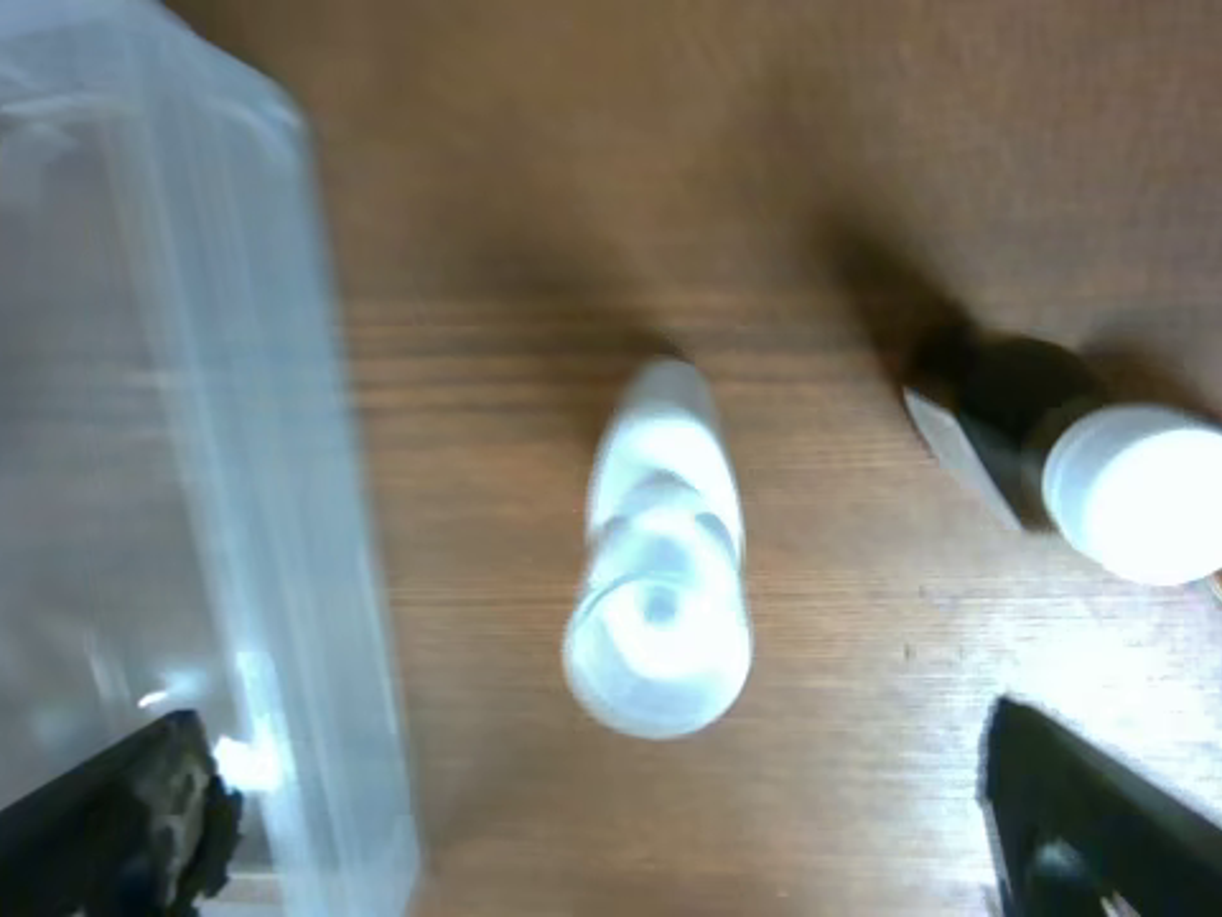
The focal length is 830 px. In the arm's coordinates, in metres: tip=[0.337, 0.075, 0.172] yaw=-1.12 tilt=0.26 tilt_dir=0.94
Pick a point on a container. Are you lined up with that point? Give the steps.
Container: pixel (54, 408)
Where the gripper would land: (597, 619)
Offset right in the image ~ -0.209 m
Offset up in the image ~ 0.010 m
Image right, in the arm's axes = (cos(yaw), sin(yaw)) = (cos(-1.12), sin(-1.12)) = (0.436, -0.900)
Image up, in the arm's axes = (-sin(yaw), cos(yaw)) = (0.900, 0.436)
Move = offset right * image right + offset up * image up = -0.209 * (0.436, -0.900) + 0.010 * (0.900, 0.436) = (-0.082, 0.192) m
Goal = tip + move = (0.337, 0.075) + (-0.082, 0.192) = (0.255, 0.267) m
Distance to move = sqrt((-0.082)**2 + 0.192**2) = 0.209 m
Lined up (within 0.02 m)? 0.209 >= 0.02, so no
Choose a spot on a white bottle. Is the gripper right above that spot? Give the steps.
White bottle: pixel (660, 640)
Where the gripper would land: (597, 619)
Offset right in the image ~ 0.010 m
Offset up in the image ~ -0.003 m
Image right, in the arm's axes = (cos(yaw), sin(yaw)) = (cos(-1.12), sin(-1.12)) = (0.436, -0.900)
Image up, in the arm's axes = (-sin(yaw), cos(yaw)) = (0.900, 0.436)
Move = offset right * image right + offset up * image up = 0.010 * (0.436, -0.900) + (-0.003) * (0.900, 0.436) = (0.002, -0.010) m
Goal = tip + move = (0.337, 0.075) + (0.002, -0.010) = (0.339, 0.065) m
Distance to move = sqrt(0.002**2 + (-0.010)**2) = 0.010 m
Lined up (within 0.02 m)? 0.010 < 0.02, so yes
